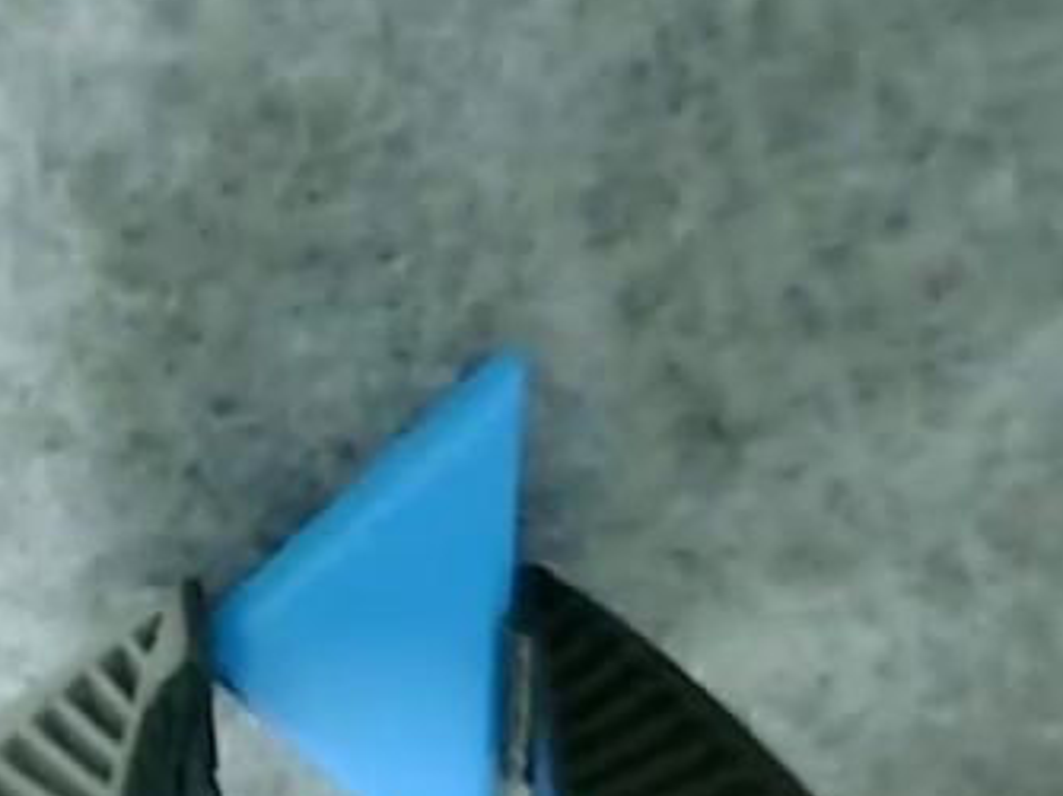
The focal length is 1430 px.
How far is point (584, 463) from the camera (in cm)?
12.3
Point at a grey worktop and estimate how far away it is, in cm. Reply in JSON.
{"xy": [816, 52], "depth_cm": 11.2}
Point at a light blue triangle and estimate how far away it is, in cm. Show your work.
Position in the image: (408, 628)
Endpoints: (217, 609), (509, 631)
Size in pixels = sqrt((509 - 217)^2 + (631 - 609)^2) = 293 px
True size ≈ 2.4 cm
Distance = focal length * true size / size in pixels = 1430 * 2.4 / 293 = 11.7 cm
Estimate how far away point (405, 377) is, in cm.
12.1
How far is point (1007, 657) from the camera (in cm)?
12.9
